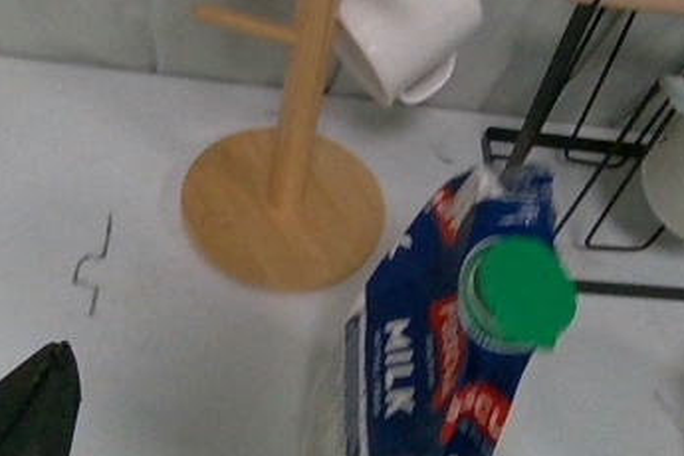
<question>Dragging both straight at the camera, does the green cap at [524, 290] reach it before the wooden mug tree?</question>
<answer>Yes</answer>
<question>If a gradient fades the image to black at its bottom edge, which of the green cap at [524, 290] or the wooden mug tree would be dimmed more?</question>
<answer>The green cap</answer>
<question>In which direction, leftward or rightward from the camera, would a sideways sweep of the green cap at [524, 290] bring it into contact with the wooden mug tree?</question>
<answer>Leftward</answer>
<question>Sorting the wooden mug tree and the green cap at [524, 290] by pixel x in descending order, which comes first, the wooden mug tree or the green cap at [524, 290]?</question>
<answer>The green cap</answer>
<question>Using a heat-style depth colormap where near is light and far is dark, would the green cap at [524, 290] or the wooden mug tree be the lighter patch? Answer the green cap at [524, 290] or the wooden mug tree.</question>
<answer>The green cap</answer>
